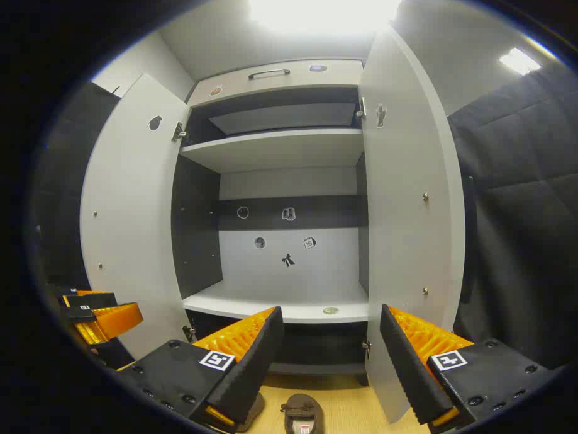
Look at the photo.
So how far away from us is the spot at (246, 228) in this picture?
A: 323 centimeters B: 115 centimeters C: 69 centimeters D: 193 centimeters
C
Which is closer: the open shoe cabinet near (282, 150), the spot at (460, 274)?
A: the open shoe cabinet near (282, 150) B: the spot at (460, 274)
B
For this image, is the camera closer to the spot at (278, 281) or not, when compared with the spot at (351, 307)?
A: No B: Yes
A
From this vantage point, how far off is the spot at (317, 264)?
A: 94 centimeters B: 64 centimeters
B
